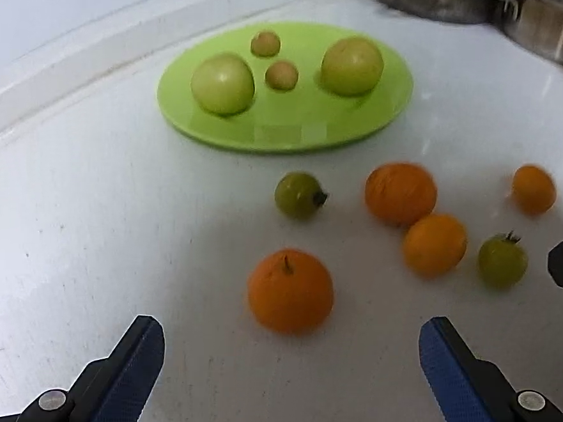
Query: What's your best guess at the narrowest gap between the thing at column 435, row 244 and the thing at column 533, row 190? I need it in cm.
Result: 6
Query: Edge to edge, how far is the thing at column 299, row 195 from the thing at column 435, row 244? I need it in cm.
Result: 5
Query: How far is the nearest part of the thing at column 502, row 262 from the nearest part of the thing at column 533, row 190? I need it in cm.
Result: 5
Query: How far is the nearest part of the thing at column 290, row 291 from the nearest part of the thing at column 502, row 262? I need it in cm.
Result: 9
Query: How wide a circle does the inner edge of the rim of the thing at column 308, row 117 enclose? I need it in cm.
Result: 20
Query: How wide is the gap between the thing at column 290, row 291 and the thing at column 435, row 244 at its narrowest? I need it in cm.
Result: 5
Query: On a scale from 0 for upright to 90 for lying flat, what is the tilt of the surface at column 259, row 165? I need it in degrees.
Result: 90
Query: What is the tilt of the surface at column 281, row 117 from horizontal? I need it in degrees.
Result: 4
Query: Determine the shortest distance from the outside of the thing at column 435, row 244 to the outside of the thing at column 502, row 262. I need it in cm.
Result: 1
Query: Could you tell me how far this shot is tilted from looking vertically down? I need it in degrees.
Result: 42
